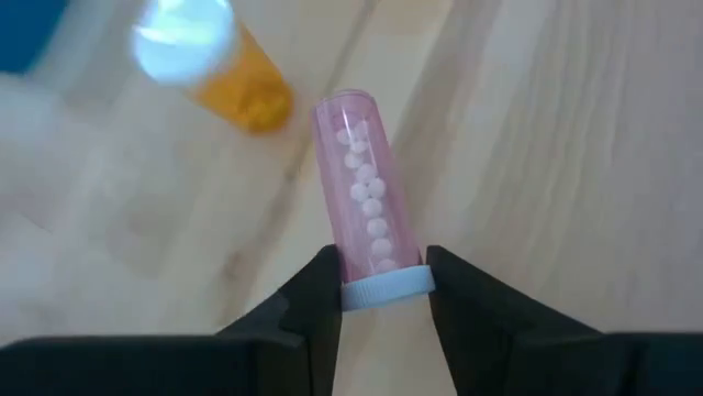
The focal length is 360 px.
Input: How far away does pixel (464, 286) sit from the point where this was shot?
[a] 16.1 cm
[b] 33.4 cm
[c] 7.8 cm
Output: [c]
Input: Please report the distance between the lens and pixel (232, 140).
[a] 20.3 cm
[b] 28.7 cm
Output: [a]
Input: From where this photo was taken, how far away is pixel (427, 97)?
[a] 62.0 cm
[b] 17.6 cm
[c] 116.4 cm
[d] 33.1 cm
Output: [b]
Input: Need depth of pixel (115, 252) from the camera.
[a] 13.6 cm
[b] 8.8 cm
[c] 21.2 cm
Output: [c]
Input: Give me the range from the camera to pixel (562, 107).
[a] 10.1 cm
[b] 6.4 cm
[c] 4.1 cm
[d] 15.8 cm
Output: [d]
